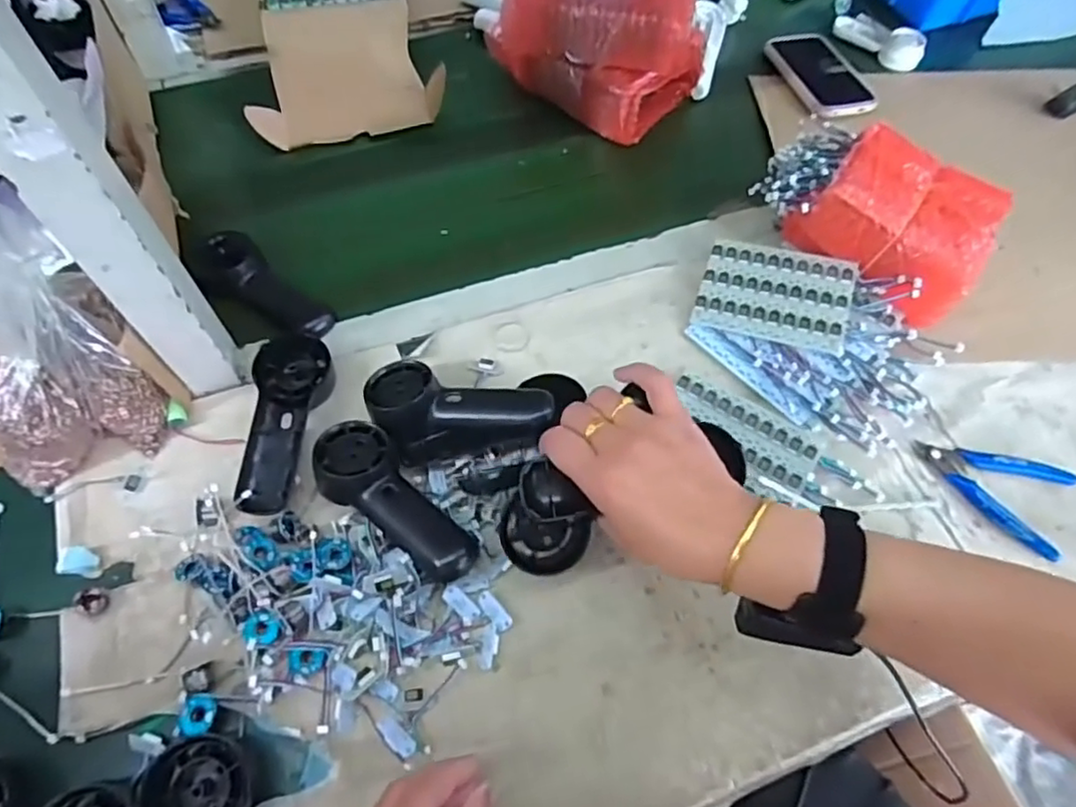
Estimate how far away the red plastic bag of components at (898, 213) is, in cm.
59.2
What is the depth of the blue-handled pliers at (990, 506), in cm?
50.8
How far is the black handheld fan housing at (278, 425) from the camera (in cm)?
51.3
